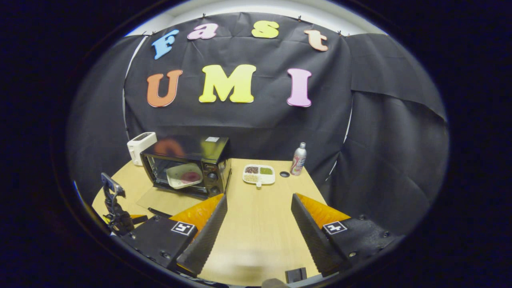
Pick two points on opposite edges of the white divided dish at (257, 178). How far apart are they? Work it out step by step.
Actual size ~ 15.9 cm
Opposite edges: (242, 174), (274, 177)
Size in pixels = sqrt((274 - 242)**2 + (177 - 174)**2) = 32 px
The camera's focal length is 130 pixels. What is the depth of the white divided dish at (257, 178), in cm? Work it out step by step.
Depth = focal length * actual size / size in pixels = 130 * 15.9 / 32 = 64.6 cm
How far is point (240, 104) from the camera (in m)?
0.730
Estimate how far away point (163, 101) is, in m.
0.655
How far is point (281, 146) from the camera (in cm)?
82.3
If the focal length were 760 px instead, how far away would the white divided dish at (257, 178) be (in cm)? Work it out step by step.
Depth = focal length * actual size / size in pixels = 760 * 15.9 / 32 = 377.6 cm
